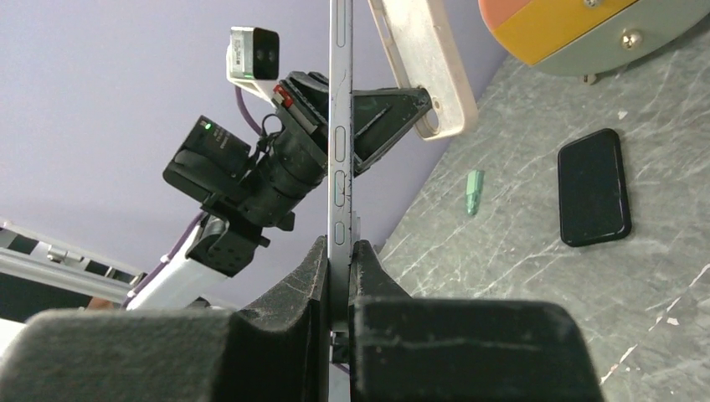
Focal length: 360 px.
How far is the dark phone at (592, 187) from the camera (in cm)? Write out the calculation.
True size ≈ 7.6 cm
Edge pixels: (558, 192), (624, 183)
Apparent size = √((624 − 558)² + (192 − 183)²) = 67 px
Depth = focal length × true size / apparent size = 360 × 7.6 / 67 = 40.8 cm
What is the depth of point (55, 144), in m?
0.670
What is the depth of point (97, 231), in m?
0.745
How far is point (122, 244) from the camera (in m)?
0.766
